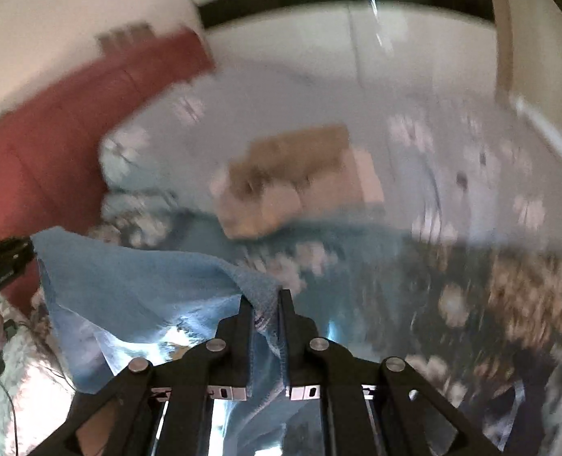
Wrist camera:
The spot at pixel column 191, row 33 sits 41.7 inches from the camera.
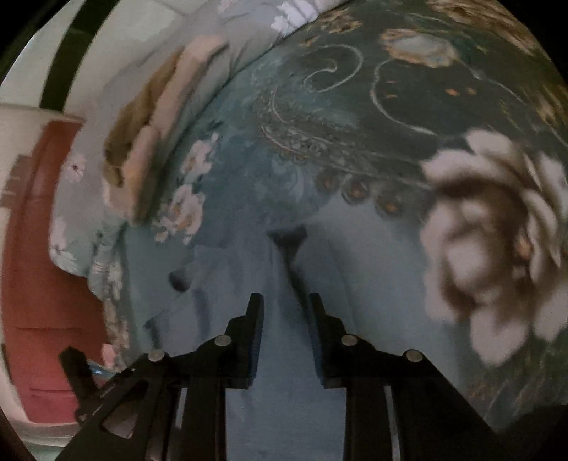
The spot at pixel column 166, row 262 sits 12.4 inches from the camera.
